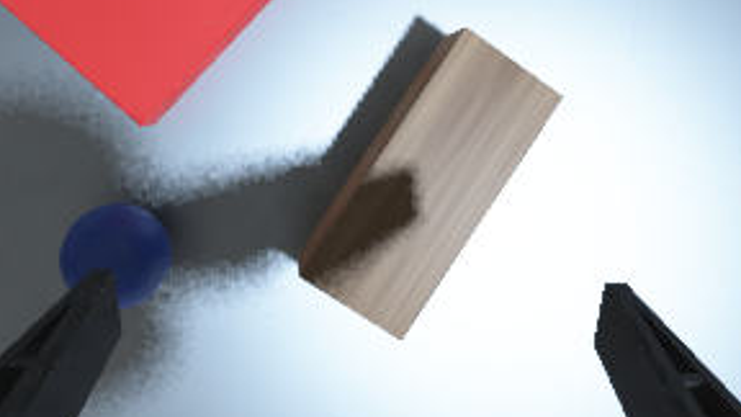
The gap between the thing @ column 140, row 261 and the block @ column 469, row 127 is 3 cm.
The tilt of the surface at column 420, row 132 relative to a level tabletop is 0 degrees.
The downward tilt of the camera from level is 79 degrees.
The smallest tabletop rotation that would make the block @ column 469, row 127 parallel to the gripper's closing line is 57 degrees.
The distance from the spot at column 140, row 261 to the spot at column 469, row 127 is 8 cm.
